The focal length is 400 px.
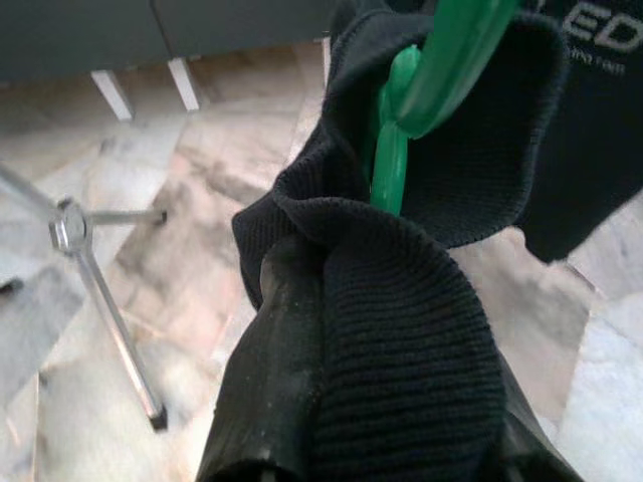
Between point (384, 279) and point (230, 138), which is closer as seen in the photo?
point (384, 279)

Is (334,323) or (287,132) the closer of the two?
(334,323)

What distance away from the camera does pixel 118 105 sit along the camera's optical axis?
97.8 centimetres

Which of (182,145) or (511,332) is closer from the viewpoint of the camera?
(511,332)

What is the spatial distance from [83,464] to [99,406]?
0.086m

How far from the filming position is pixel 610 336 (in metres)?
0.705

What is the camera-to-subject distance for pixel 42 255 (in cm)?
83.4

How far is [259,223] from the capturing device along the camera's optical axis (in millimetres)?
104

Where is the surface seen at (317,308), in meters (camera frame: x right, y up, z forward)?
(0.000, -0.011, 0.064)

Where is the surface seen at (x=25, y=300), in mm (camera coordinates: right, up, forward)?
(-579, -115, 786)

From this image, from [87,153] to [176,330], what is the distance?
1.754 ft

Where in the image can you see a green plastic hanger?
(403, 130)

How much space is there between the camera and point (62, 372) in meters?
0.712

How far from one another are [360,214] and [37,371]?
860mm

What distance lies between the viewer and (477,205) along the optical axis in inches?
3.11

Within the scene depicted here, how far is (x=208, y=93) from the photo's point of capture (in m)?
1.039

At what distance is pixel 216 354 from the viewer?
0.712 meters
